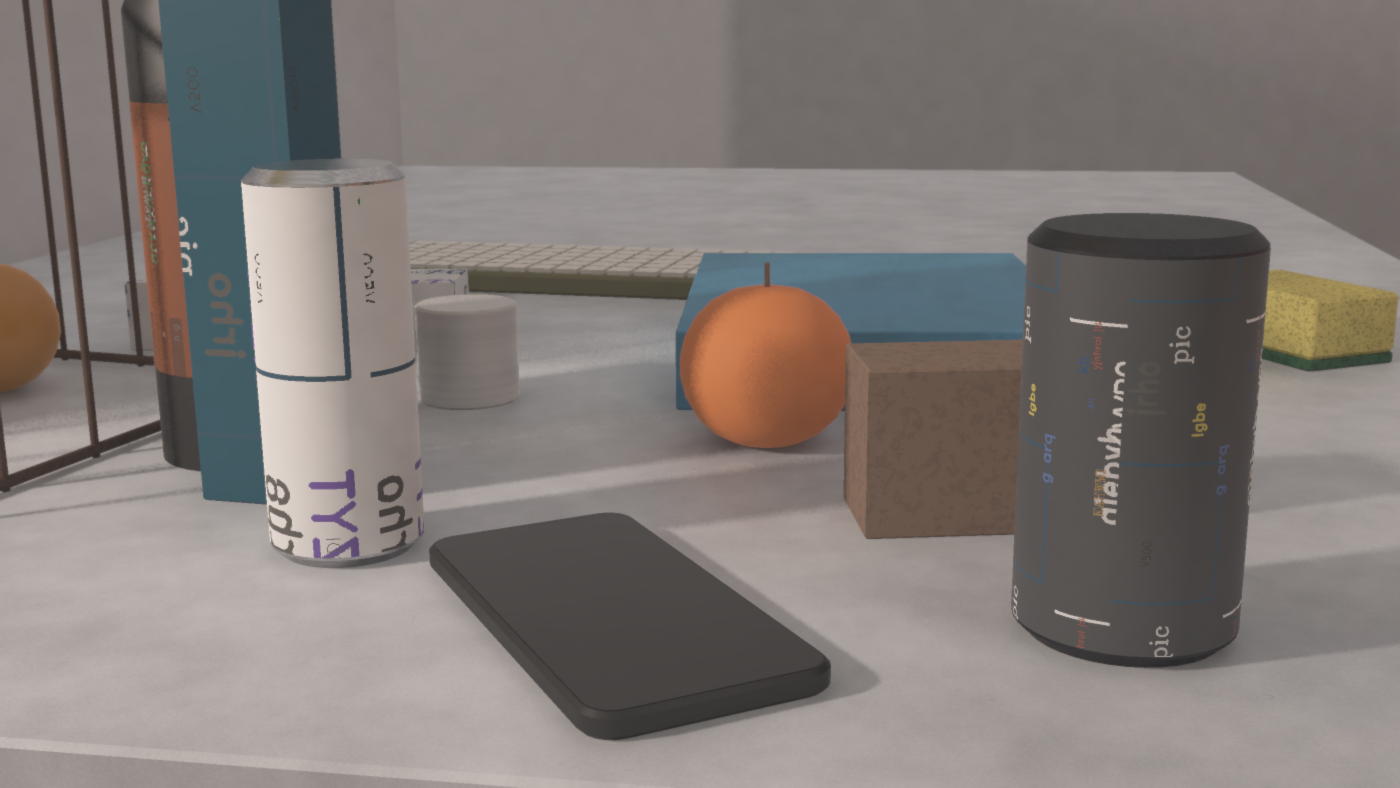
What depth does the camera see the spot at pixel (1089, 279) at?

About 40.3 centimetres from the camera.

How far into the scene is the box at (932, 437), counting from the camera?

52.6 centimetres.

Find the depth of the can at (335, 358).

That's 48.8 centimetres.

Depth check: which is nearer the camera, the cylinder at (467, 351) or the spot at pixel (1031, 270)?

Closer: the spot at pixel (1031, 270)

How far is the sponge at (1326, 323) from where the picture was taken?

The camera is 78.0 centimetres from the sponge at (1326, 323).

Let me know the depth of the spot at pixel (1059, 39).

Somewhere near 302.7 centimetres.

